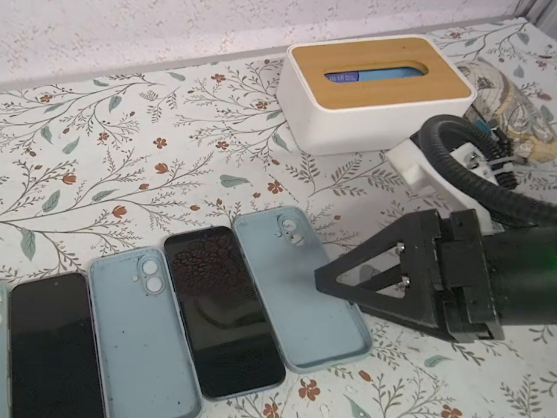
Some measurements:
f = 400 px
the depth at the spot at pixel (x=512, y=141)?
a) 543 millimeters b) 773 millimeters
a)

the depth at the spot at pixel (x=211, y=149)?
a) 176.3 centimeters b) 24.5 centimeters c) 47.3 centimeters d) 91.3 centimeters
c)

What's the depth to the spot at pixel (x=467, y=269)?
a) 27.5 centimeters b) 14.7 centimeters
a)

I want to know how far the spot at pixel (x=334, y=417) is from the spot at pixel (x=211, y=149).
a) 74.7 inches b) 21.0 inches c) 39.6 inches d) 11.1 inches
d)

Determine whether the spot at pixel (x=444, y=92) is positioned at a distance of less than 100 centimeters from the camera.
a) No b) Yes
b)

